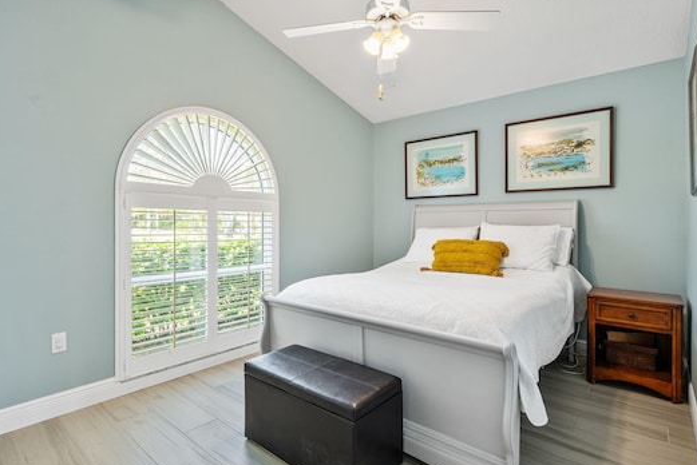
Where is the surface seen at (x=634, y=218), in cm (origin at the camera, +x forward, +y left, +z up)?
(316, -231, 11)

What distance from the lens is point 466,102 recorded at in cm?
396

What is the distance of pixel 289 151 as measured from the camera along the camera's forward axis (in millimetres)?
3698

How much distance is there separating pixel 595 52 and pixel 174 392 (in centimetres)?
406

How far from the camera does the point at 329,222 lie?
4133mm

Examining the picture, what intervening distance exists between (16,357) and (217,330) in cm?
127

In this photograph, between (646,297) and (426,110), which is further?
(426,110)

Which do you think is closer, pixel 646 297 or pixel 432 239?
pixel 646 297

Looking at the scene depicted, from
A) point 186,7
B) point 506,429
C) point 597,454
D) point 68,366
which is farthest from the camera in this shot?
point 186,7

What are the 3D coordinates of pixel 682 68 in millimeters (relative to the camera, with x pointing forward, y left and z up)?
(2950, -2513, 1233)

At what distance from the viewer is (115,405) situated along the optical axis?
2442mm

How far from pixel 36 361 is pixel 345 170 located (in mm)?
3160

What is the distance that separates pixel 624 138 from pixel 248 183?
10.4ft

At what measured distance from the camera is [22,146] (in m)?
2.17

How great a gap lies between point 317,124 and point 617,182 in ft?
9.04

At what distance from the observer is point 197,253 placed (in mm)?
2941

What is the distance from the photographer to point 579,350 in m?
3.39

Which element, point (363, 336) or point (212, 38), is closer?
point (363, 336)

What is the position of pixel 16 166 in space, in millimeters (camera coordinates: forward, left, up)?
(2153, 1912, 382)

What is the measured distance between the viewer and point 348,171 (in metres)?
4.39

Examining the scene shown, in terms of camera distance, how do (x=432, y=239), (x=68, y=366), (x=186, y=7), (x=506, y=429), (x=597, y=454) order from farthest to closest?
(x=432, y=239) > (x=186, y=7) > (x=68, y=366) > (x=597, y=454) > (x=506, y=429)

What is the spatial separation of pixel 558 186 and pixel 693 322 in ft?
4.96

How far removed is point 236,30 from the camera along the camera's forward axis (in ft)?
10.7
